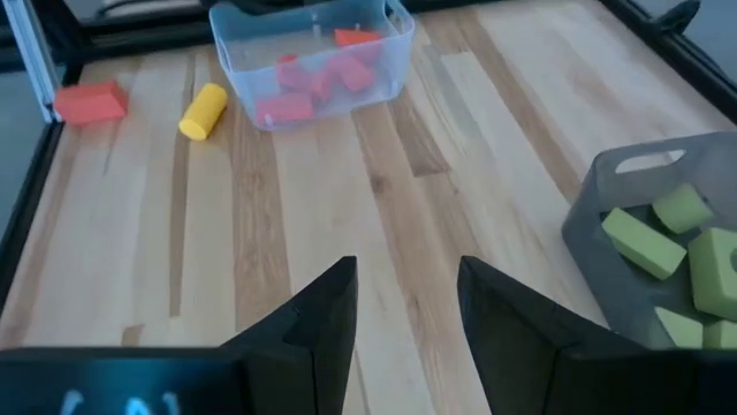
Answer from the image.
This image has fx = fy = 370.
Tell me how wide the yellow cylinder located at (205, 108) is.
Answer: Roughly 3.0 centimeters
Am I right that the red block located at (88, 104) is wider than 5 centimeters? Reply YES or NO.
Answer: NO
Measure the red block located at (88, 104) to the yellow cylinder located at (205, 108), straight line.
Answer: Roughly 13.3 centimeters
closer one? the red block located at (88, 104) / the small green block located at (682, 209)
Answer: The small green block
When you look at this picture and think about how far things are from the camera, which would you say is nearer, the yellow cylinder located at (205, 108) or the light green block located at (712, 248)?
Answer: The light green block
